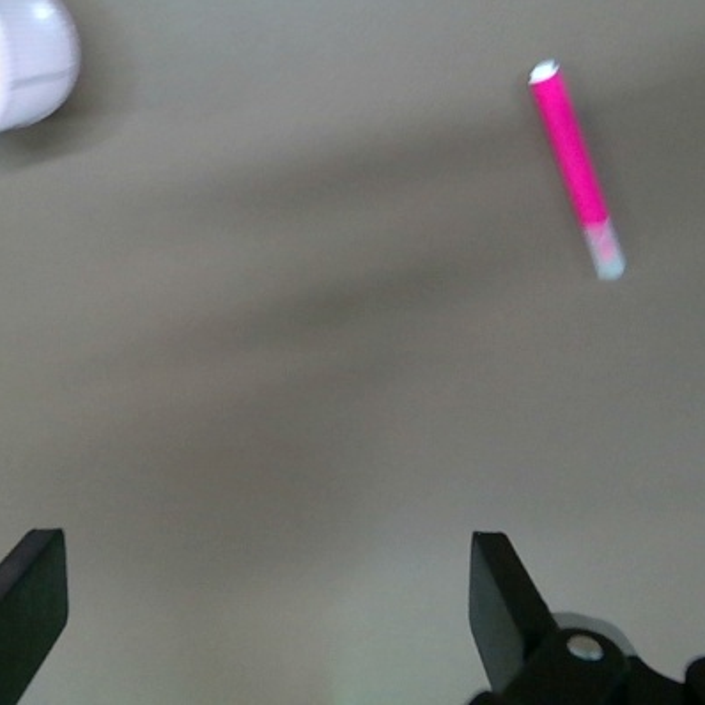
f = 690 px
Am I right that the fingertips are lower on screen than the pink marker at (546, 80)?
Yes.
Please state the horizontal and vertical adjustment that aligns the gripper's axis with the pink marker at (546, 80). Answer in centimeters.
Right 13.5 centimeters, up 15.5 centimeters.
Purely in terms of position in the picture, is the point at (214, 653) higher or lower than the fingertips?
Lower.
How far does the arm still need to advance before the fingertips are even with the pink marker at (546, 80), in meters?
0.219 meters.
